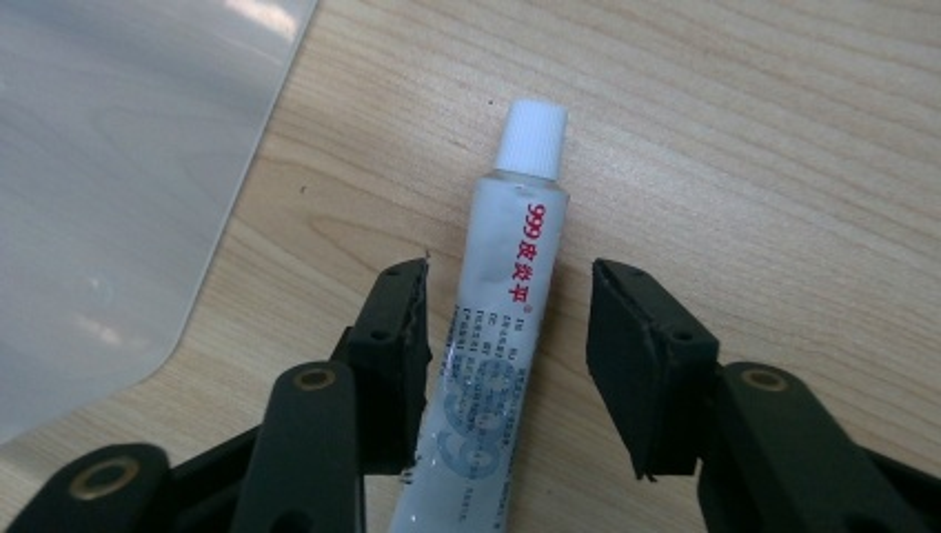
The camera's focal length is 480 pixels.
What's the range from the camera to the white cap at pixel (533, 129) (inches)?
4.3 in

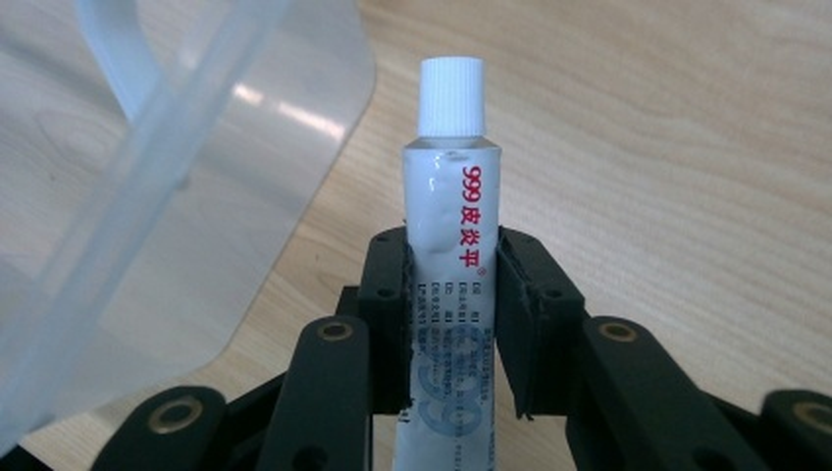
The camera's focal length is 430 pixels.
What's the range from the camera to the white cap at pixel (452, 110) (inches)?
3.4 in

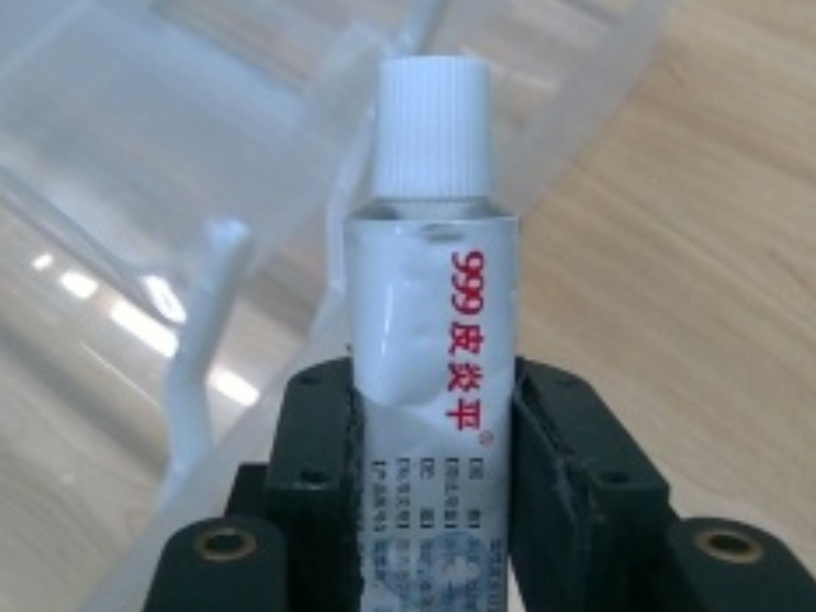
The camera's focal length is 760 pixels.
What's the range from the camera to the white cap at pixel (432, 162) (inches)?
3.5 in

